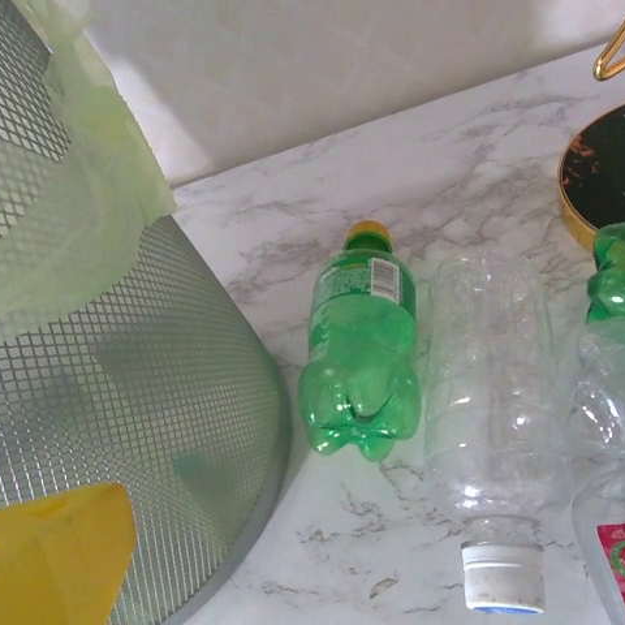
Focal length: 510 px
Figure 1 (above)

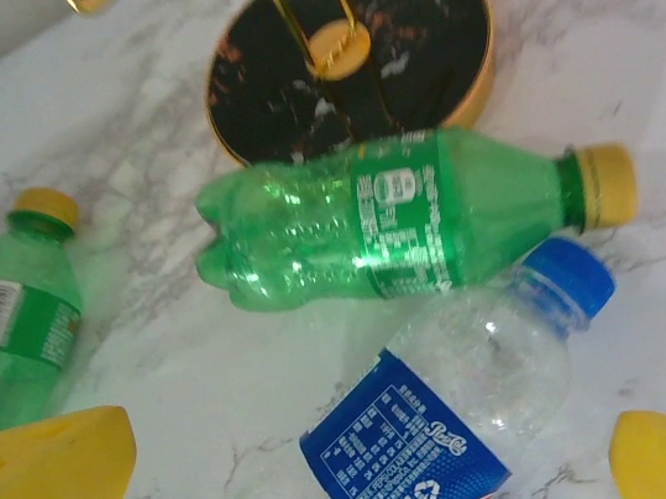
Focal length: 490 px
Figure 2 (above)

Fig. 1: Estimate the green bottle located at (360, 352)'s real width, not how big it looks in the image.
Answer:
I'd estimate 58 mm.
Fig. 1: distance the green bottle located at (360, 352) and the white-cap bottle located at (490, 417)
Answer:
Straight line: 73 mm.
